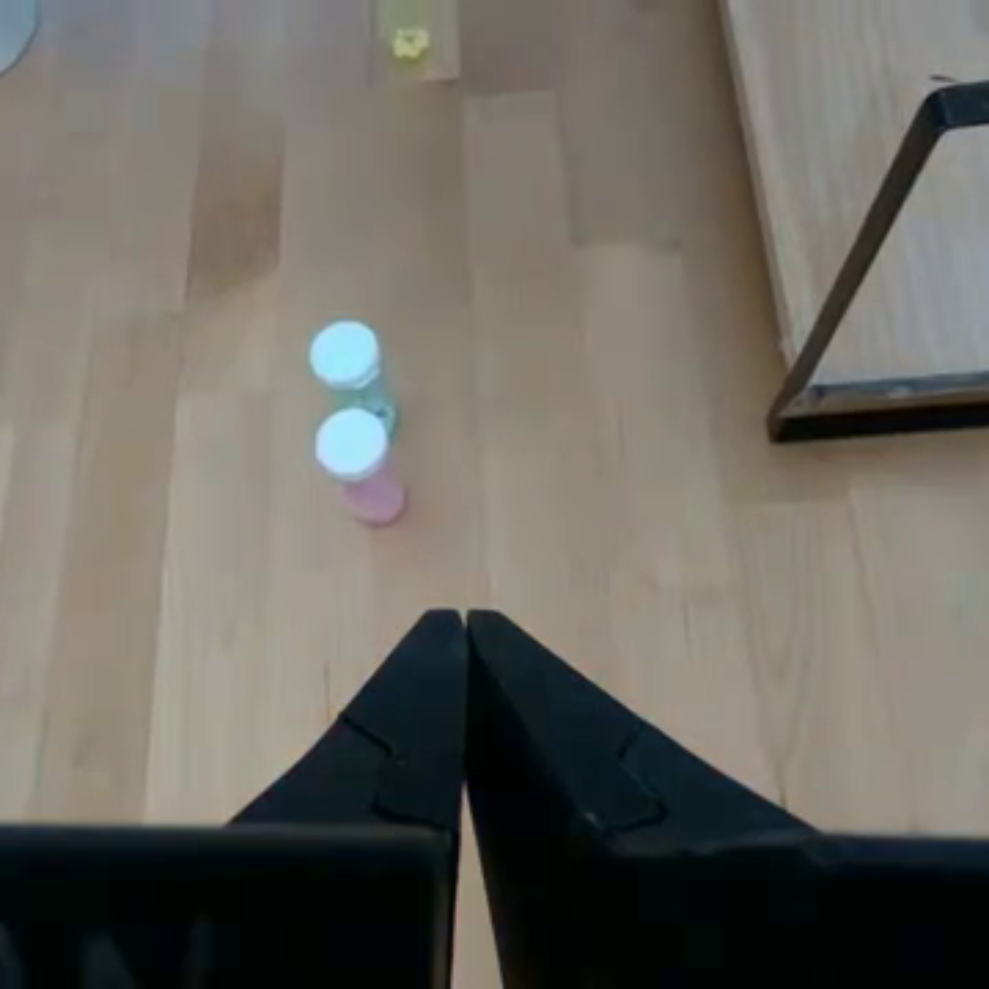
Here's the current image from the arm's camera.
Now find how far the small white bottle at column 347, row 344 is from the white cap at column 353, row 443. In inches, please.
About 1.6 inches.

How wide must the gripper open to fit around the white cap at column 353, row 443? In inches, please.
About 1.0 inches.

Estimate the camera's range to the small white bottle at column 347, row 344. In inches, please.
About 13.3 inches.

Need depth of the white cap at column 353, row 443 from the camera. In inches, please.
About 12.7 inches.

